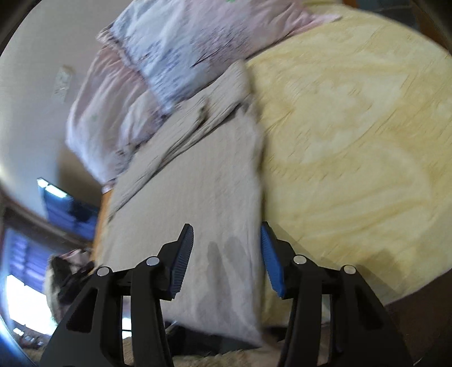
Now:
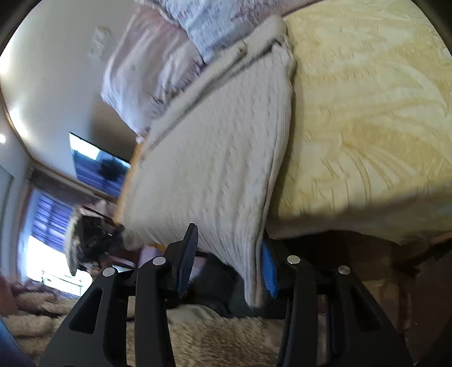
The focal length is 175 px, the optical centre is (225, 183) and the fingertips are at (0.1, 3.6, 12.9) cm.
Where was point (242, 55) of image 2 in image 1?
[203, 119]
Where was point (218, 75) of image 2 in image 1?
[178, 143]
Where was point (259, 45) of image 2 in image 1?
[221, 108]
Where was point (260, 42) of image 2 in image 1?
[222, 104]
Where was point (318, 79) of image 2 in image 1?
[290, 170]
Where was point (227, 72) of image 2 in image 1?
[187, 139]
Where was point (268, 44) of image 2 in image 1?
[231, 109]
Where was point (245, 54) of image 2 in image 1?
[206, 119]
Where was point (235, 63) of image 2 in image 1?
[196, 129]
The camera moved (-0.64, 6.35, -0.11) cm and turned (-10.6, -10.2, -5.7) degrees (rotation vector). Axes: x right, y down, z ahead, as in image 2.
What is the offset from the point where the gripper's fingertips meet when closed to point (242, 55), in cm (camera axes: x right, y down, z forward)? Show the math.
Same point in image 1: (203, 119)
Lens distortion: too large to triangulate
Estimated depth: about 21.8 cm
Right of the camera: about 2.6 cm
Down from the camera: about -20.1 cm
Offset = (right, down, depth) - fingertips = (2.6, -20.1, 21.8) - (0.1, 3.6, 12.9) = (2.5, -23.7, 8.9) cm
Between the fingers? no
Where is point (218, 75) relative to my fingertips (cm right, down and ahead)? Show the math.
Same point in image 1: (178, 143)
Lens distortion: too large to triangulate
Estimated depth: about 25.2 cm
Right of the camera: about -1.2 cm
Down from the camera: about -18.1 cm
Offset = (right, down, depth) - fingertips = (-1.2, -18.1, 25.2) - (0.1, 3.6, 12.9) = (-1.3, -21.7, 12.3) cm
Between the fingers? no
